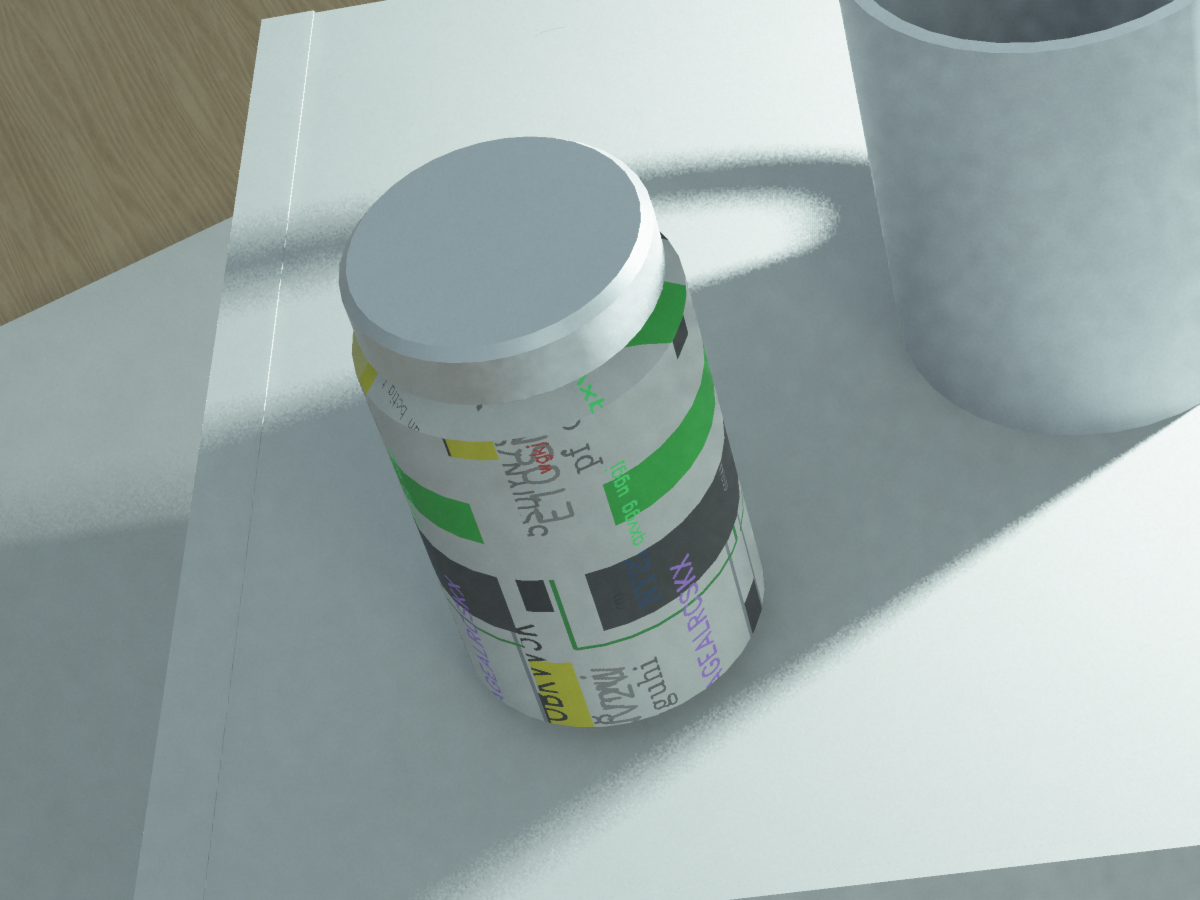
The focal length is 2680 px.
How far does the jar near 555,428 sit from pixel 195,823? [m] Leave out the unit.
0.136

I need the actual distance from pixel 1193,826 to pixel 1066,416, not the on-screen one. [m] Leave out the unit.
0.106

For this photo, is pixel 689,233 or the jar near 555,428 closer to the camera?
jar near 555,428

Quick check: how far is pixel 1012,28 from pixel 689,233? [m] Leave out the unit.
0.097

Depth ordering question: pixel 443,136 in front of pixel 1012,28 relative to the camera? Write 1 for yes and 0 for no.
0

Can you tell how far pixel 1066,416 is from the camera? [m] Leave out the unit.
0.580

